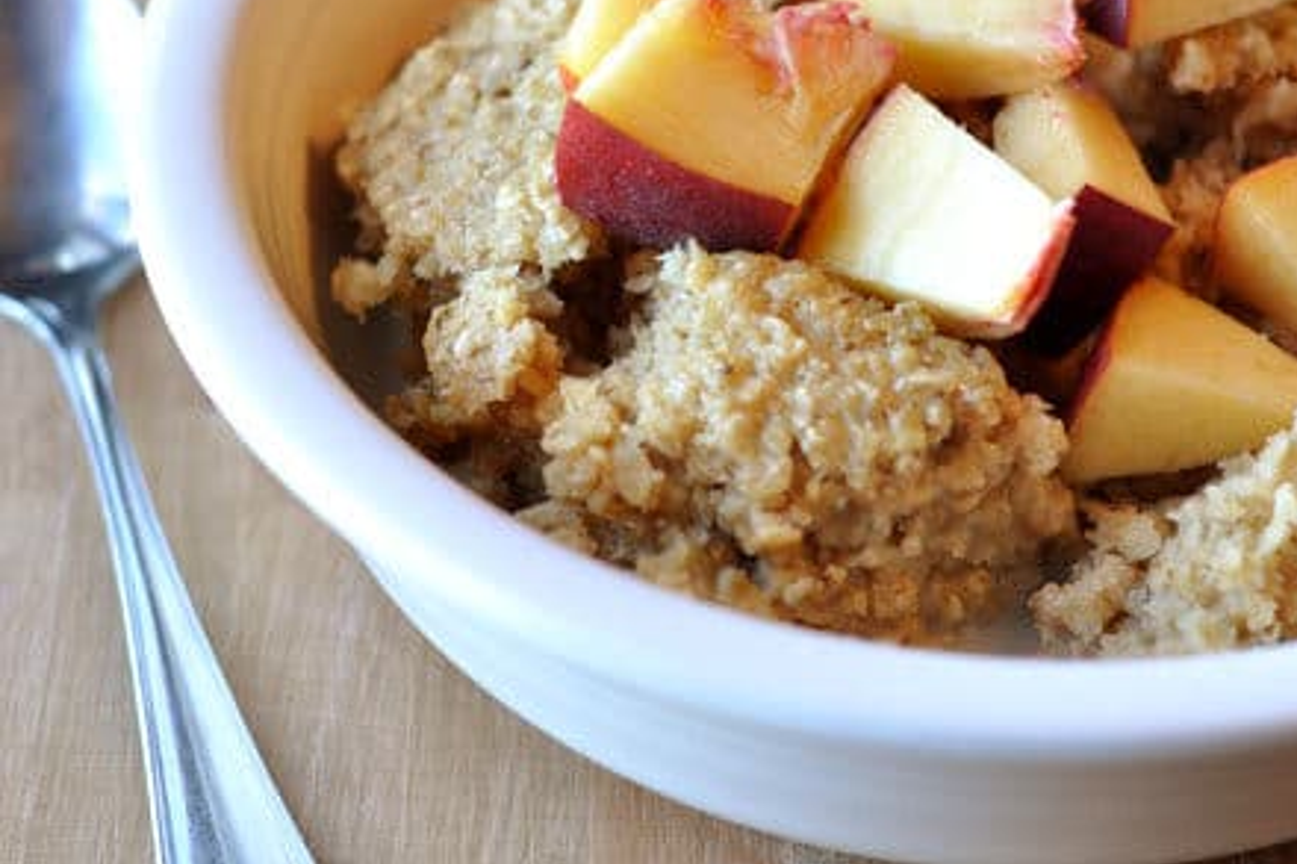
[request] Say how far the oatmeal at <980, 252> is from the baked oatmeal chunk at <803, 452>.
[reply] ~27 millimeters
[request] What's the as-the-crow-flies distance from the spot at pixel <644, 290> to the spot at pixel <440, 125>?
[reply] ~32 millimeters
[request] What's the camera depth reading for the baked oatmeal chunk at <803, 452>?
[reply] ~297 millimeters
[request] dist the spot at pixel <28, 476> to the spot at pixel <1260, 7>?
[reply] ~140 millimeters
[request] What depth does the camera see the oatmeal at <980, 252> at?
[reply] ~307 millimeters
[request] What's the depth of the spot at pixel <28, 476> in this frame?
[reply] ~345 millimeters
